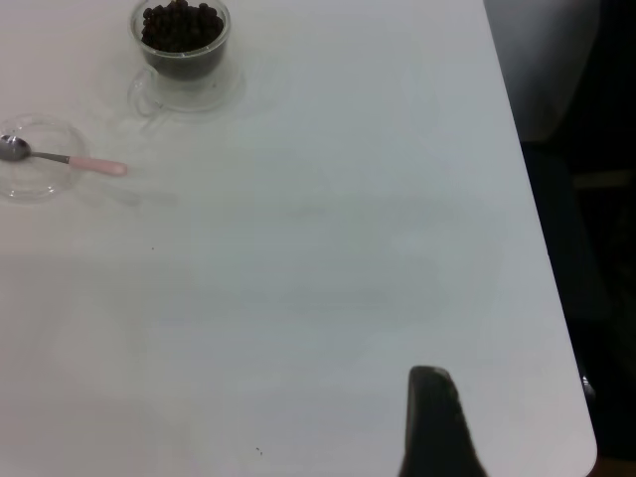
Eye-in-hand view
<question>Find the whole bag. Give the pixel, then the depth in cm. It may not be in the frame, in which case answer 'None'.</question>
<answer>None</answer>
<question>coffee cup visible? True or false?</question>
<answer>true</answer>
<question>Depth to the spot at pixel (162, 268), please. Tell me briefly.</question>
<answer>Roughly 48.7 centimeters from the viewpoint.</answer>
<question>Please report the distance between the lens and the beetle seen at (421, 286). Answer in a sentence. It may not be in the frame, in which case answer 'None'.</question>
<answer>None</answer>
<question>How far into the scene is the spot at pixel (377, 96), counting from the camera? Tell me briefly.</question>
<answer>About 58.4 centimeters from the camera.</answer>
